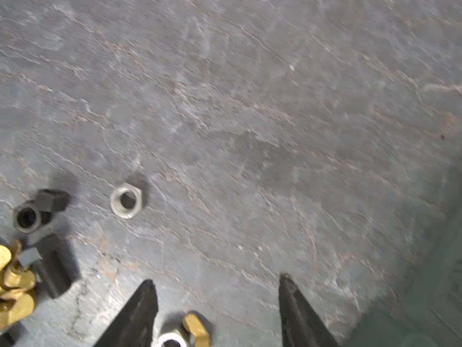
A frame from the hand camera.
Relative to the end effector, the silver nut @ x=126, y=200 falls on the left.
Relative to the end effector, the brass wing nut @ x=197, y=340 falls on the left.
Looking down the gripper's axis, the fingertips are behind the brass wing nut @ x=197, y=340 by 4.4 centimeters.
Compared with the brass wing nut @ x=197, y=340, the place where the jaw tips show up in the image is higher.
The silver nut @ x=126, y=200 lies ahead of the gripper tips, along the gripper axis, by 9.8 centimeters.
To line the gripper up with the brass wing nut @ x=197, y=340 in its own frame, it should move 1.5 centimeters to the left and 10.7 centimeters down.
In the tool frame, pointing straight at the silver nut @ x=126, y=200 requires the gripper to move down.
